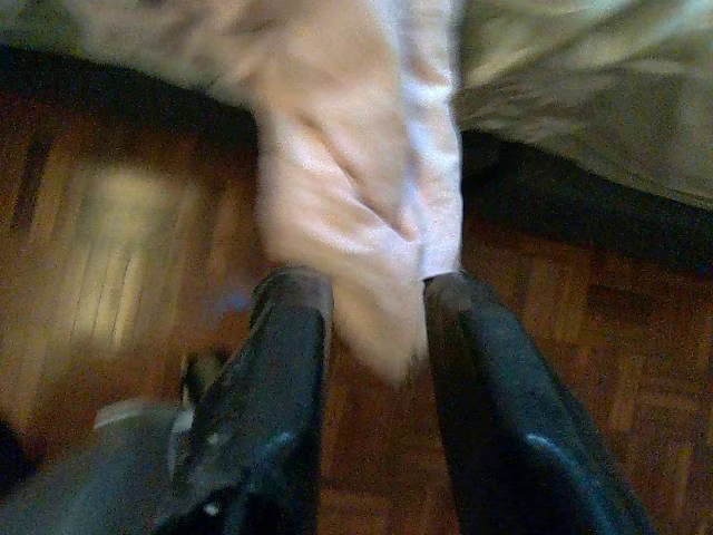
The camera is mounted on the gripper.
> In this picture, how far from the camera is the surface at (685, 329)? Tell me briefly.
Somewhere near 867 mm.
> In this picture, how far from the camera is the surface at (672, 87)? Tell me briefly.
Somewhere near 327 mm.
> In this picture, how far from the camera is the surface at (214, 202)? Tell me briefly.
Somewhere near 661 mm.
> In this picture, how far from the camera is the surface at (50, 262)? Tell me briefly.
Somewhere near 631 mm.
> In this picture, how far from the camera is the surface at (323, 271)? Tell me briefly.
Somewhere near 91 mm.
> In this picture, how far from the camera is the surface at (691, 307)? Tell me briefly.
Somewhere near 871 mm.
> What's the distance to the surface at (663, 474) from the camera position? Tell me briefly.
854 mm, roughly.
